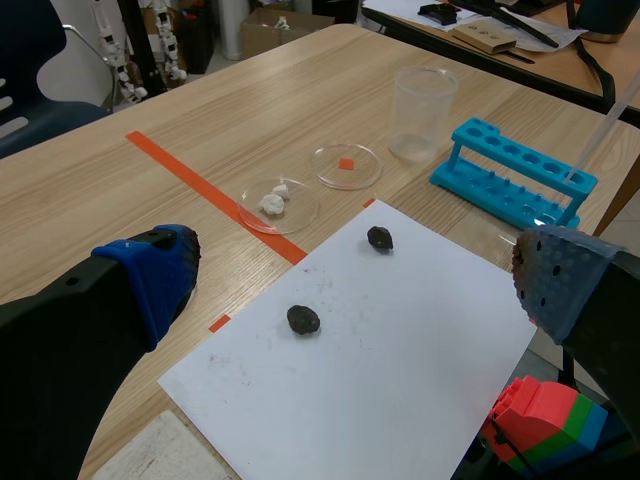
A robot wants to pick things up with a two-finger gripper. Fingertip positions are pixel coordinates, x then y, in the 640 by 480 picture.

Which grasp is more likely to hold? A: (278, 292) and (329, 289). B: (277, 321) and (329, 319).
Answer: B

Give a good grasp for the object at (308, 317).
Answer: [[276, 322], [330, 322]]

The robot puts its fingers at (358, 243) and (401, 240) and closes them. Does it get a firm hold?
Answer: Yes

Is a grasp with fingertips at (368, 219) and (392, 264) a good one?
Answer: Yes

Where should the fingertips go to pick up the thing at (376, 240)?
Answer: [[376, 222], [381, 260]]

